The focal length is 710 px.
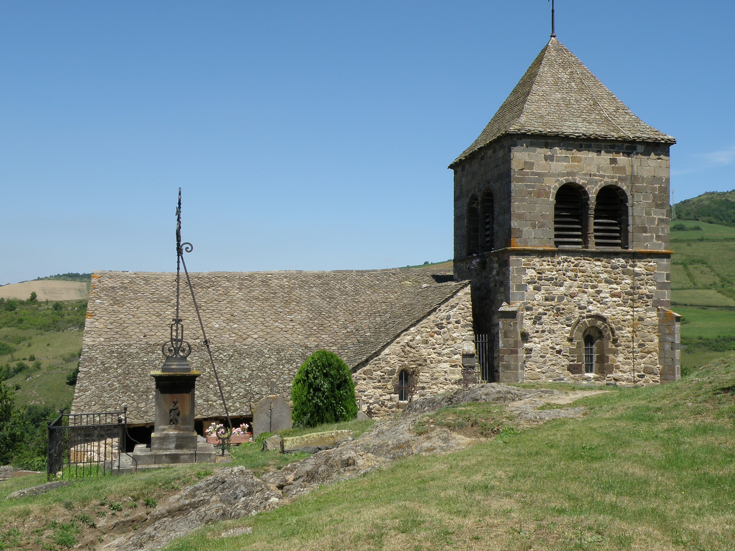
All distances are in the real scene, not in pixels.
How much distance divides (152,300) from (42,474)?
840 centimetres

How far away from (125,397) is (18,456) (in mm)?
13077

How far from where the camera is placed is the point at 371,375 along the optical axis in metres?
20.4

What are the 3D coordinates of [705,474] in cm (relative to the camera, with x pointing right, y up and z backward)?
(446, -262, -929)

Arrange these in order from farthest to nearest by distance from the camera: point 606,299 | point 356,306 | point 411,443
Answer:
point 356,306 > point 606,299 > point 411,443

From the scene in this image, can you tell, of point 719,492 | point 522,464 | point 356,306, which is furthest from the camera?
point 356,306

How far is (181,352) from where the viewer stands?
18928 millimetres

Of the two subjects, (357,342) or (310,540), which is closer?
(310,540)

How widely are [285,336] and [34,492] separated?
10702 millimetres

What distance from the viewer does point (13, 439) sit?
101 feet

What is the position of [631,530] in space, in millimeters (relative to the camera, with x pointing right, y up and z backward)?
(2902, -2813, -7762)

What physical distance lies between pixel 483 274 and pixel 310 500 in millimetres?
12613

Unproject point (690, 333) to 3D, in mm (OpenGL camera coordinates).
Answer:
(26700, -4817, -58294)

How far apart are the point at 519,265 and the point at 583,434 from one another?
901 centimetres

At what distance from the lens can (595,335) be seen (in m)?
20.9

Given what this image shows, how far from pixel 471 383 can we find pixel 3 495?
483 inches

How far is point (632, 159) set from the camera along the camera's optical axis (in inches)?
834

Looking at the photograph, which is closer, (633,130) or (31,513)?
(31,513)

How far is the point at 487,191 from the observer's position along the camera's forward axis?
22.4 m

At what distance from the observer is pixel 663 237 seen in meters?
21.2

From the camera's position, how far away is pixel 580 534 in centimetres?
777

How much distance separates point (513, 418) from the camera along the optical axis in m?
13.9

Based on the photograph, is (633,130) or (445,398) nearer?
(445,398)
